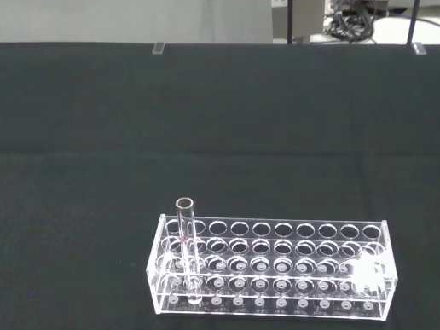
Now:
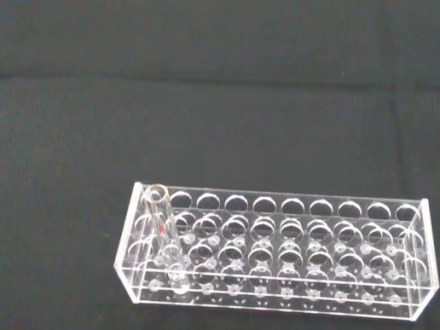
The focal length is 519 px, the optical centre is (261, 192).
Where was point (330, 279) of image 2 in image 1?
[314, 283]
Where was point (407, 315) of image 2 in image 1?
[378, 314]
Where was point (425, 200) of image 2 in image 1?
[385, 221]
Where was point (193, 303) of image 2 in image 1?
[204, 311]
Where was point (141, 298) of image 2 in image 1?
[163, 308]
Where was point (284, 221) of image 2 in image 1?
[277, 241]
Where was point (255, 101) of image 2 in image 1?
[250, 165]
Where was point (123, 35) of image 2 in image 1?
[143, 122]
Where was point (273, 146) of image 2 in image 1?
[266, 197]
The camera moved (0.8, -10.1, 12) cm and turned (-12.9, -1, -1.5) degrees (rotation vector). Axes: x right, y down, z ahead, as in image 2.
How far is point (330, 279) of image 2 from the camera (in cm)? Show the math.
In image 1: (314, 283)
Lens distortion: small
With the camera's turn undone = (314, 283) rotated by (12.9, 1, 1.5) degrees = (322, 167)
Parallax in y = 167 - 279 = -112 px
Pixels from centre = 167 - 192 = -25 px
Depth = (focal length * move down - pixels from centre * move ahead) / parallax = (519 * (-10.1) - (-25) * 12) / (-112) = (-5241.9 - (-300)) / (-112) = -4941.9 / (-112) = 44.1 cm
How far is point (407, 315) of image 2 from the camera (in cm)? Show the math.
In image 1: (378, 314)
Lens distortion: small
With the camera's turn undone = (378, 314) rotated by (12.9, 1, 1.5) degrees = (383, 198)
Parallax in y = 198 - 315 = -117 px
Pixels from centre = 198 - 192 = 6 px
Depth = (focal length * move down - pixels from centre * move ahead) / parallax = (519 * (-10.1) - 6 * 12) / (-117) = (-5241.9 - 72) / (-117) = -5313.9 / (-117) = 45.4 cm
